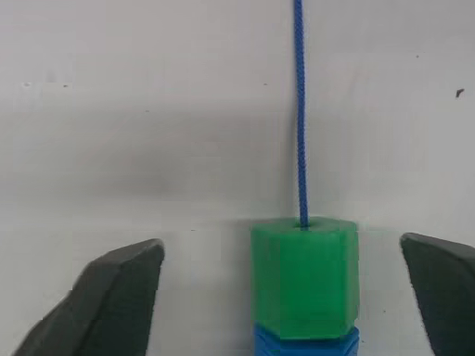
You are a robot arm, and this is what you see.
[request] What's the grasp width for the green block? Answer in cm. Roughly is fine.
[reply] That'd be about 3 cm.
